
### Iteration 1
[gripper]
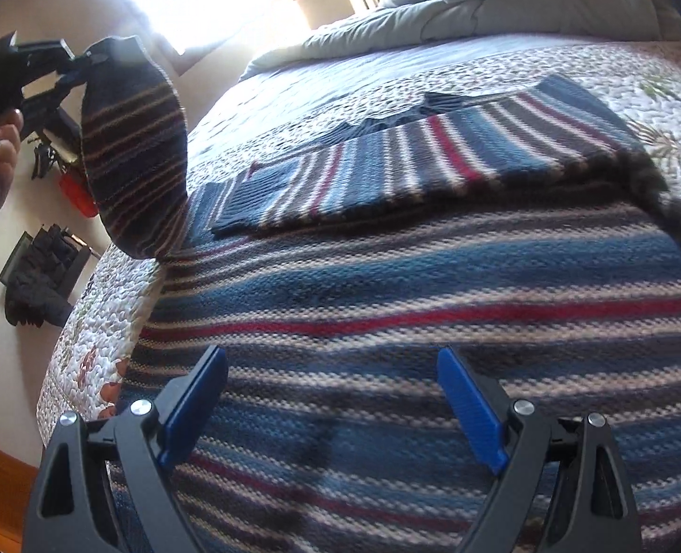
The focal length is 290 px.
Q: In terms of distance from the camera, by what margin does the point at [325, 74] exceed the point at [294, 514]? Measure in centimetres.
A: 58.8
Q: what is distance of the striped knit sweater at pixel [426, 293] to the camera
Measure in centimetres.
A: 15.6

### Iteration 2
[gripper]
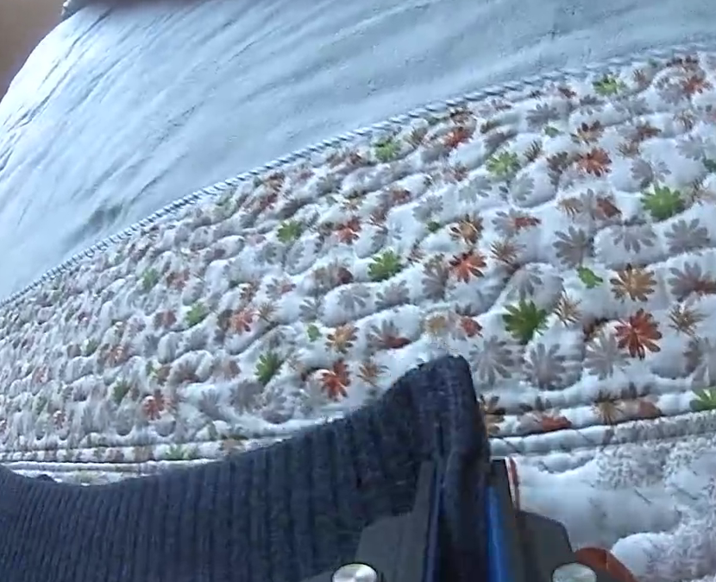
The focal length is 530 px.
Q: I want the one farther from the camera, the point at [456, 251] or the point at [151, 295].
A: point at [151, 295]
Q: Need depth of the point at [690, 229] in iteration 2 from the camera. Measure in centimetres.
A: 13.5
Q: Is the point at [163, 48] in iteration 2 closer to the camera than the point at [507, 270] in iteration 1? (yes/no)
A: No.
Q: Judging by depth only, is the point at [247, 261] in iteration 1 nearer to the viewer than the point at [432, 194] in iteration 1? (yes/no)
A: No.
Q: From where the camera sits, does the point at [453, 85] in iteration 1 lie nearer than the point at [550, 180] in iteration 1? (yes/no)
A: No.
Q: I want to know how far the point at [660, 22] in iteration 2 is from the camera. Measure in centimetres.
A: 19.0
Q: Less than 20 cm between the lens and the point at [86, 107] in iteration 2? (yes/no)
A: No.
